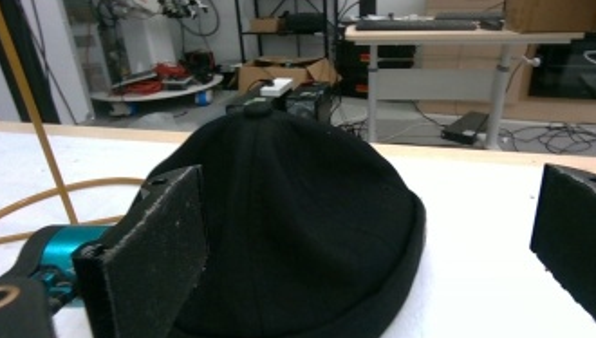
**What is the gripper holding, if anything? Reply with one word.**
Nothing

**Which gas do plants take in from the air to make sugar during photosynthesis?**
Plants take in carbon dioxide.

**What's the spatial distance between the cap at (289, 232) and the spot at (6, 237) (m)?**
0.25 metres

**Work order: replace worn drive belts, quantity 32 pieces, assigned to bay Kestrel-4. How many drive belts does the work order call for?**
32 pieces

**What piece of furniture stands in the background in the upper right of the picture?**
It is a table with light grey legs.

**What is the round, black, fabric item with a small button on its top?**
A black cap

**Work out whether the spot at (78, 20) or the cap at (289, 232) is the more distant one.**
the spot at (78, 20)

